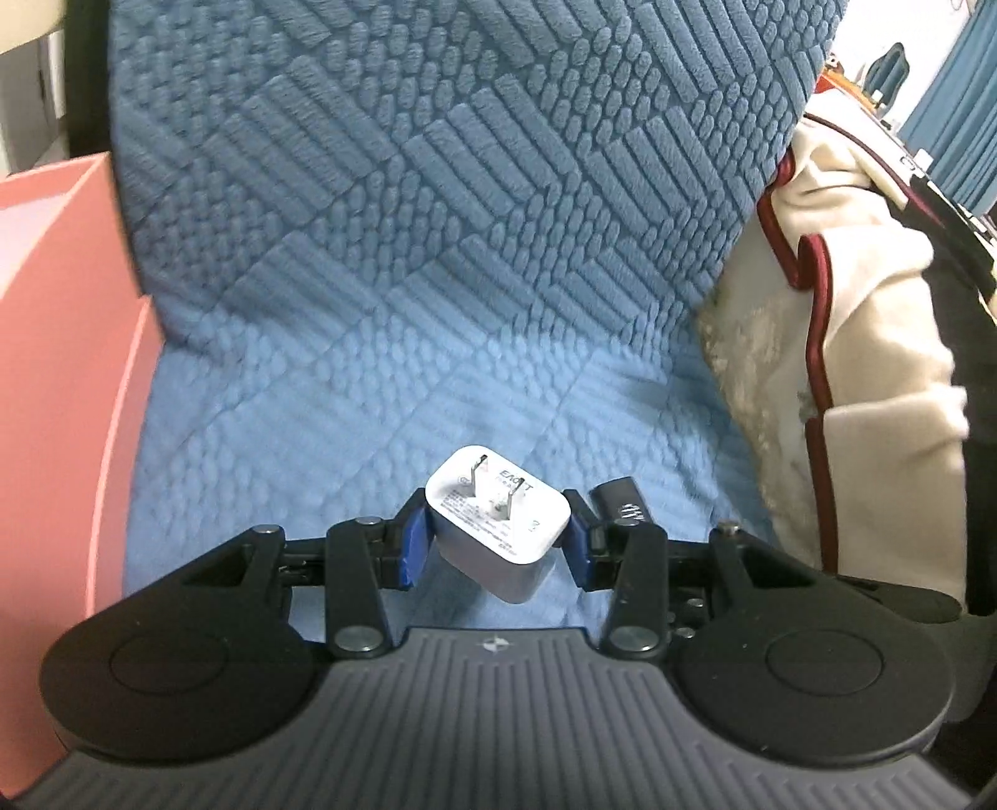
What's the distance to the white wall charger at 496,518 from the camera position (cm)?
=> 12.6 centimeters
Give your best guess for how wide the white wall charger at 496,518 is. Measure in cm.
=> 4.1 centimeters
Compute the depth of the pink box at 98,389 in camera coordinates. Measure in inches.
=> 5.5 inches
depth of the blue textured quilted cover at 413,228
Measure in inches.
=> 8.8 inches
